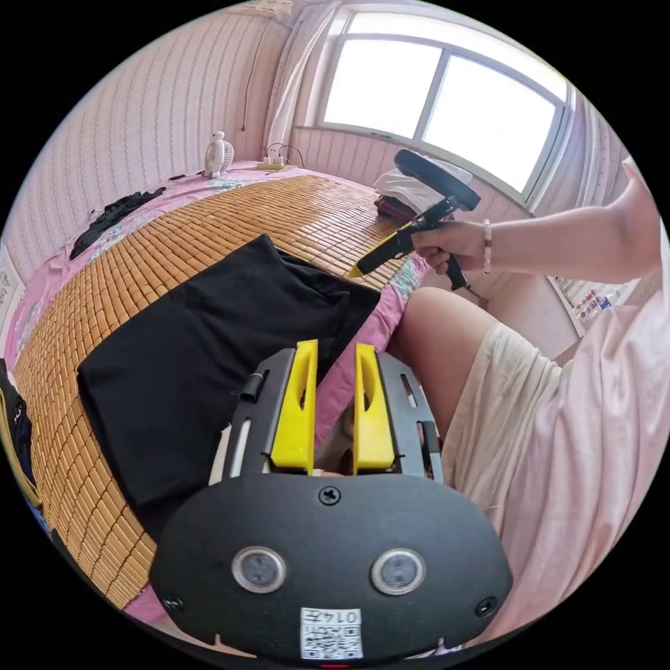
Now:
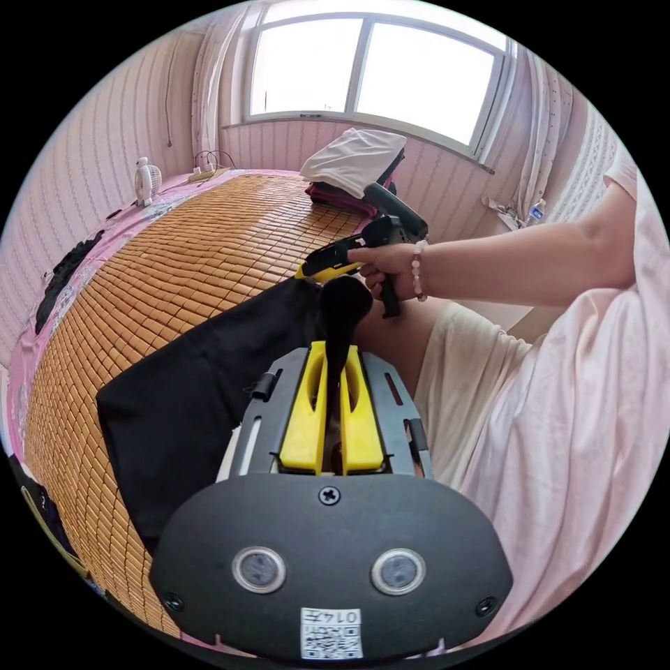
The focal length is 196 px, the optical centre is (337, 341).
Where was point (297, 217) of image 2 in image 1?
[364, 223]
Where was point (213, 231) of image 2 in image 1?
[284, 214]
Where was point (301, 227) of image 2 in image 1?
[368, 232]
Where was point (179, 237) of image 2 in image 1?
[250, 211]
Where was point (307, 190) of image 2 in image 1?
[376, 202]
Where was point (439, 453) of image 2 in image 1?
[485, 443]
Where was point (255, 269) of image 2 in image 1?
[327, 255]
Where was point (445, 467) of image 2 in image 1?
[490, 455]
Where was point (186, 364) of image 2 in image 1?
[249, 316]
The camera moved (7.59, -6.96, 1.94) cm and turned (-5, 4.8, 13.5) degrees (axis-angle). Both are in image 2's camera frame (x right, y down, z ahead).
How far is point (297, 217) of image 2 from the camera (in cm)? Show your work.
In image 1: (364, 223)
Lens distortion: too large to triangulate
Depth by eye ≈ 59.3 cm
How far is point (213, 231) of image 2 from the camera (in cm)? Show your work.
In image 1: (284, 214)
Lens distortion: too large to triangulate
Depth by eye ≈ 51.7 cm
